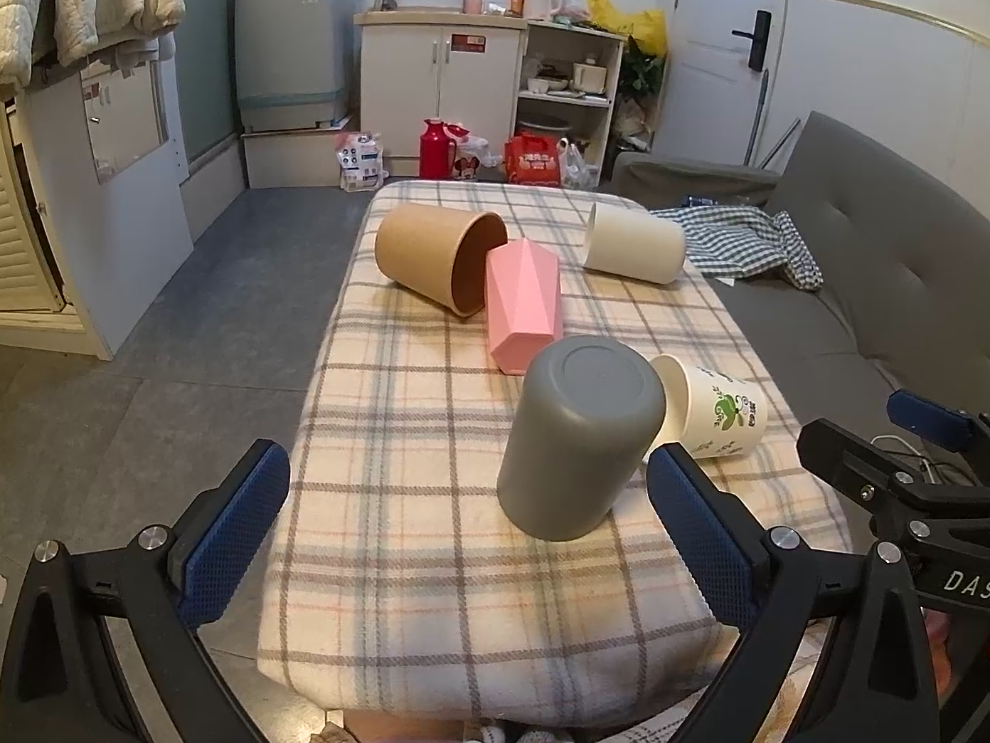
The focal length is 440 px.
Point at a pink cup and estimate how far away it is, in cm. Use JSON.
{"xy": [524, 304], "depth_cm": 30.8}
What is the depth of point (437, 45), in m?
1.623
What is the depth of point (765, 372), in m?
0.341
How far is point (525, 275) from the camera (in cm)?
32.5
